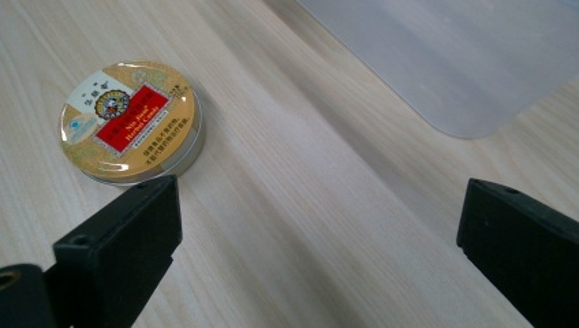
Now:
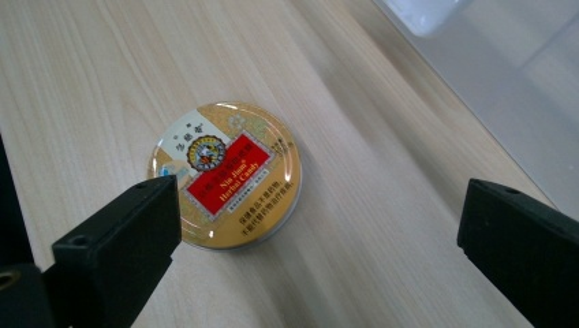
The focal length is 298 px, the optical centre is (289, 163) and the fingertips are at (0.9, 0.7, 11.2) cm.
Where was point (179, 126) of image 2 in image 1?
[87, 85]
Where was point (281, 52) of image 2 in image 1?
[186, 23]
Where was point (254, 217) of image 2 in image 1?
[156, 149]
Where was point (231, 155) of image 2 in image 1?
[135, 103]
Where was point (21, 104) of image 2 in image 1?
out of view
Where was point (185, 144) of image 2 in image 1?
[92, 99]
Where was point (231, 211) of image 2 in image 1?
[136, 147]
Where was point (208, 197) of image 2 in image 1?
[115, 139]
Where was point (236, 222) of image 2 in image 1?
[141, 154]
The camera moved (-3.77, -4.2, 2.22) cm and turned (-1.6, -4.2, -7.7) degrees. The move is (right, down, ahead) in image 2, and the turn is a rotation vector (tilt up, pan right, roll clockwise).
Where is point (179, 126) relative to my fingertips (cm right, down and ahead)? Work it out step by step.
In image 1: (87, 85)
Lens distortion: small
Corrected for the turn = (87, 85) rotated by (1.6, 4.2, 7.7) degrees = (128, 56)
Shift in y = 56 - 126 = -70 px
Pixels from centre = 56 - 163 = -107 px
Depth = (focal length * move down - pixels from centre * move ahead) / shift = (298 * (-4.2) - (-107) * 2.22) / (-70) = (-1251.6 - (-237.54)) / (-70) = -1014.06 / (-70) = 14.5 cm
Right of the camera = (x - centre x) * depth / focal length = (179 - 289) * 14.5 / 298 = -5.4 cm
Down from the camera = (y - centre y) * depth / focal length = (126 - 163) * 14.5 / 298 = -1.8 cm
Offset = (right, down, depth) - fingertips = (-5.4, -1.8, 14.5) - (0.9, 0.7, 11.2) = (-6.3, -2.5, 3.3) cm
Between the fingers? no
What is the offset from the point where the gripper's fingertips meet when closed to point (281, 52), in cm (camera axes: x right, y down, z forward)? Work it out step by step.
In image 1: (186, 23)
Lens distortion: small
Corrected for the turn = (186, 23) rotated by (1.6, 4.2, 7.7) degrees = (228, 5)
Shift in x = 228 - 281 = -53 px
Pixels from centre = 228 - 289 = -61 px
Depth = (focal length * move right - pixels from centre * move ahead) / shift = (298 * (-3.77) - (-61) * 2.22) / (-53) = (-1123.46 - (-135.42)) / (-53) = -988.04 / (-53) = 18.6 cm
Right of the camera = (x - centre x) * depth / focal length = (281 - 289) * 18.6 / 298 = -0.5 cm
Down from the camera = (y - centre y) * depth / focal length = (52 - 163) * 18.6 / 298 = -6.9 cm
Offset = (right, down, depth) - fingertips = (-0.5, -6.9, 18.6) - (0.9, 0.7, 11.2) = (-1.4, -7.6, 7.4) cm
Between the fingers? no
